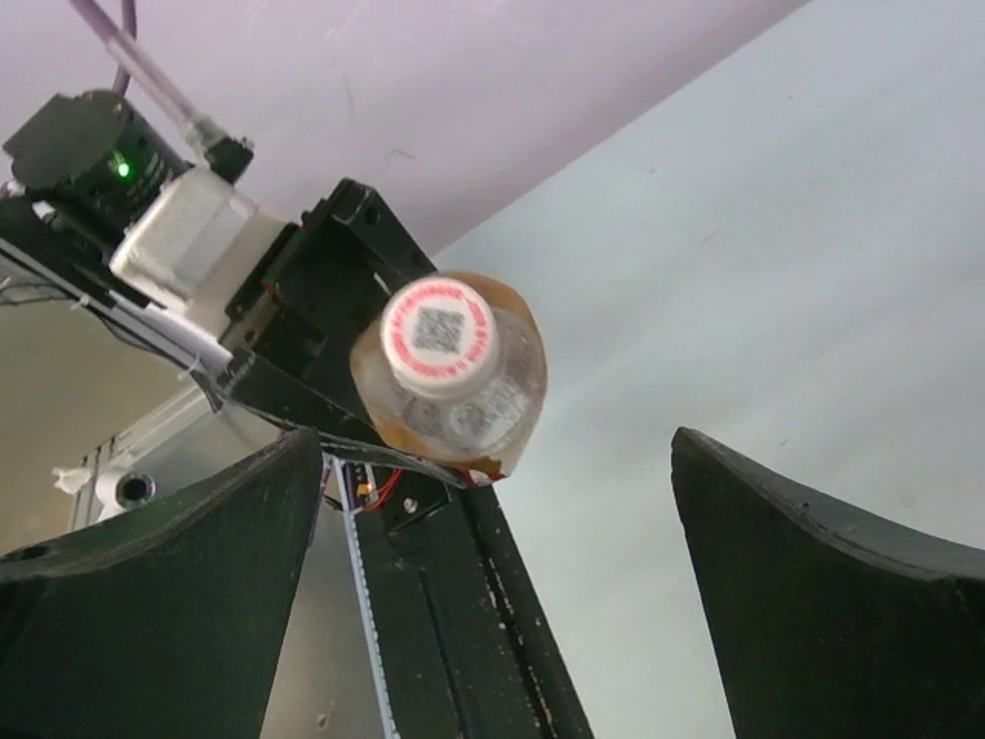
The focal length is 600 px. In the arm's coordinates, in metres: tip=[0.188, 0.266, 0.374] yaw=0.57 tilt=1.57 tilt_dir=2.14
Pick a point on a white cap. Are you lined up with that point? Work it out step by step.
White cap: pixel (439, 334)
Where the gripper would land if lowered straight down: (730, 699)
Error right in the image ≈ -0.010 m
Error up in the image ≈ 0.029 m
Image right, in the arm's axes = (cos(yaw), sin(yaw)) = (cos(0.57), sin(0.57)) = (0.842, 0.540)
Image up, in the arm's axes = (-sin(yaw), cos(yaw)) = (-0.540, 0.842)
Move = error right · image right + error up · image up = -0.010 · (0.842, 0.540) + 0.029 · (-0.540, 0.842) = (-0.024, 0.019) m
Target = tip + move = (0.188, 0.266) + (-0.024, 0.019) = (0.164, 0.285) m
Distance to move = √((-0.024)² + 0.019²) = 0.031 m
Lined up (within 0.02 m)? 0.031 ≥ 0.02, so no
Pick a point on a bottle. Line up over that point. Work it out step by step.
Bottle: pixel (450, 368)
Where the gripper would land if lowered straight down: (730, 699)
Error right in the image ≈ -0.009 m
Error up in the image ≈ 0.021 m
Image right, in the arm's axes = (cos(yaw), sin(yaw)) = (cos(0.57), sin(0.57)) = (0.842, 0.540)
Image up, in the arm's axes = (-sin(yaw), cos(yaw)) = (-0.540, 0.842)
Move = error right · image right + error up · image up = -0.009 · (0.842, 0.540) + 0.021 · (-0.540, 0.842) = (-0.019, 0.013) m
Target = tip + move = (0.188, 0.266) + (-0.019, 0.013) = (0.169, 0.279) m
Distance to move = √((-0.019)² + 0.013²) = 0.023 m
Lined up before the move (within 0.02 m)? 0.023 ≥ 0.02, so no
